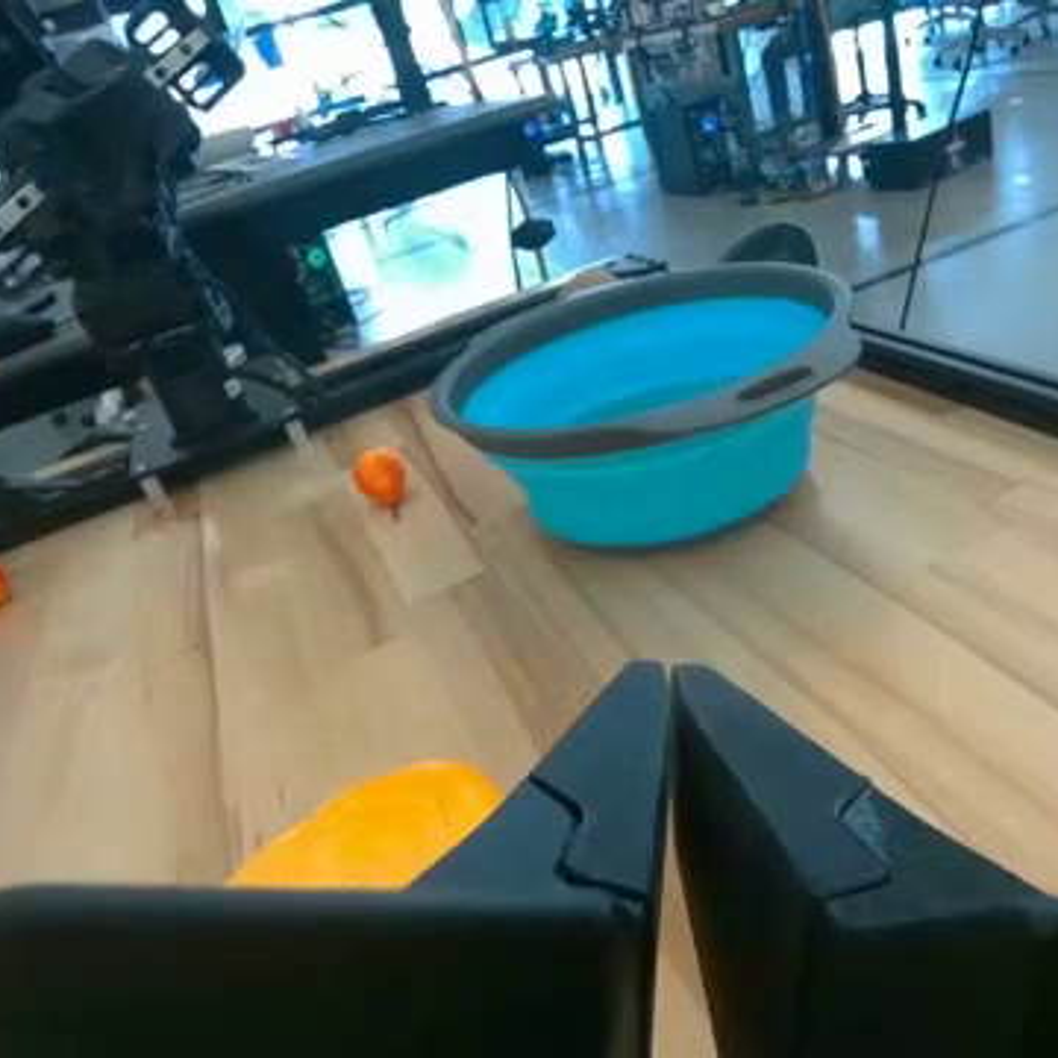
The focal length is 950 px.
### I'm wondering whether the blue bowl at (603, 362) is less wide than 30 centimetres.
yep

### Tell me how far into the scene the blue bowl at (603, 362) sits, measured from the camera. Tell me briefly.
The distance from the camera to the blue bowl at (603, 362) is 51.7 centimetres.

